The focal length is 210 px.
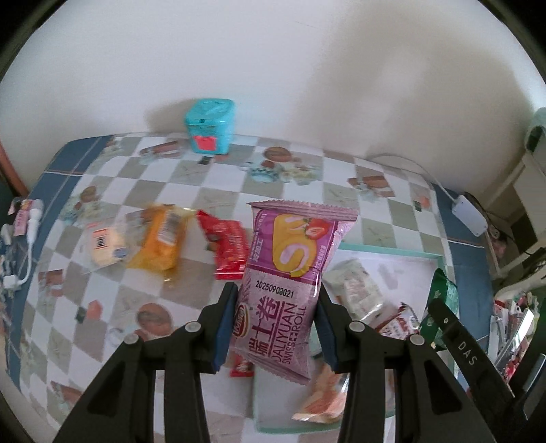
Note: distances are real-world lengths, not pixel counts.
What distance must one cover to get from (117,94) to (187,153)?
0.846 feet

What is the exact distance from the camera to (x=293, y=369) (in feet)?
0.294

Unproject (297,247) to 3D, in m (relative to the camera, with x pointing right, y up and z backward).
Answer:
(0.013, -0.007, -0.102)

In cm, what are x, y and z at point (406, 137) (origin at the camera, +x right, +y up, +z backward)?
(27.9, 20.2, -33.5)

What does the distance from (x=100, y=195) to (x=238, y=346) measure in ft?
1.282

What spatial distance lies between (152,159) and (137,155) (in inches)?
1.98

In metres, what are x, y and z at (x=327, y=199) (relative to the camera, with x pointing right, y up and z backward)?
(0.091, 0.058, -0.334)

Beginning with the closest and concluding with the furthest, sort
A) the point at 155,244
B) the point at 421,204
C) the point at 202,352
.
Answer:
the point at 202,352 → the point at 155,244 → the point at 421,204

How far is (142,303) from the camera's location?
223mm

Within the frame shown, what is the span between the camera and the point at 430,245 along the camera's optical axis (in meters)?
0.313

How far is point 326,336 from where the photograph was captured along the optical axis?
8.3 cm

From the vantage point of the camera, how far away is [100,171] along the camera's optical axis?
1.063 ft

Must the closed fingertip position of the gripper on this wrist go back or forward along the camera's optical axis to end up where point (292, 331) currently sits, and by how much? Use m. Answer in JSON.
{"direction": "back", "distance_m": 0.038}

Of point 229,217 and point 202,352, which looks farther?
point 229,217

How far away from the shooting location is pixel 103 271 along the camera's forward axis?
0.760 ft

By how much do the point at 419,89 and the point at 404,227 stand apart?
26.7cm

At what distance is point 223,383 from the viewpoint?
19.0 cm

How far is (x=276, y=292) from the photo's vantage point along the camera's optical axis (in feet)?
0.320

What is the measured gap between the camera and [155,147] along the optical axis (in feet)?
1.201

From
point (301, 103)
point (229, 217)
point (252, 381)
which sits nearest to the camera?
point (252, 381)

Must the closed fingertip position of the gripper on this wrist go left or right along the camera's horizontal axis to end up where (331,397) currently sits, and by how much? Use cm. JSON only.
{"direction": "right", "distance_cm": 6.0}

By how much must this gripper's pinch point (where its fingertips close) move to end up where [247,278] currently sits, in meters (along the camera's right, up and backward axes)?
(-0.012, 0.012, 0.027)

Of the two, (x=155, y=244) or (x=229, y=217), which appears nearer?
(x=155, y=244)

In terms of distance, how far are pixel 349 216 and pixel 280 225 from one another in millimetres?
38

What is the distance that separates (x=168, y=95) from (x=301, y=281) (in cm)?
44.1

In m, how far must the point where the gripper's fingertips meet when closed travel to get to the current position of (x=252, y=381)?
0.148

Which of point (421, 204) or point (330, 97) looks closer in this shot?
point (330, 97)
